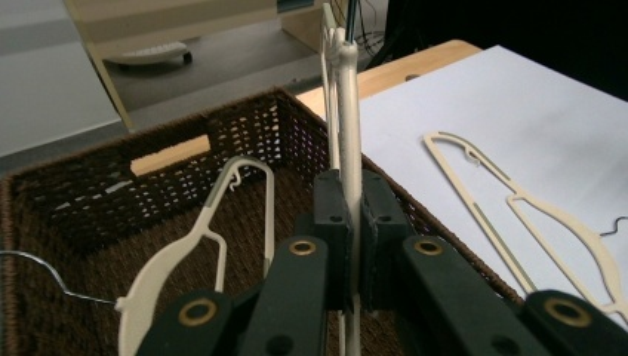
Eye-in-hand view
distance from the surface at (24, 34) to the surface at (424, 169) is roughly 1273 mm
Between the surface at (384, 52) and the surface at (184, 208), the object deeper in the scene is the surface at (384, 52).
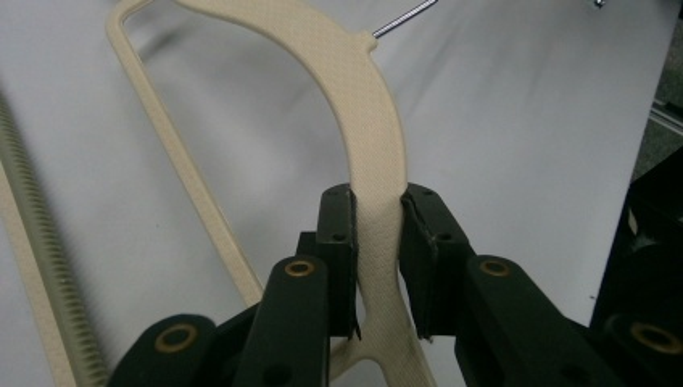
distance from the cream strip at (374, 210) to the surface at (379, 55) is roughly 99 mm
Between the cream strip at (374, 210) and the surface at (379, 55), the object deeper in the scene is the surface at (379, 55).
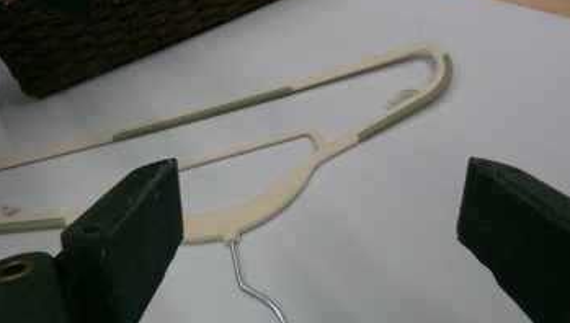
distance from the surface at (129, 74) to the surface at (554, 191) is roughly 354 mm
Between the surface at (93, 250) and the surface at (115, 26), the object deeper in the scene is the surface at (115, 26).
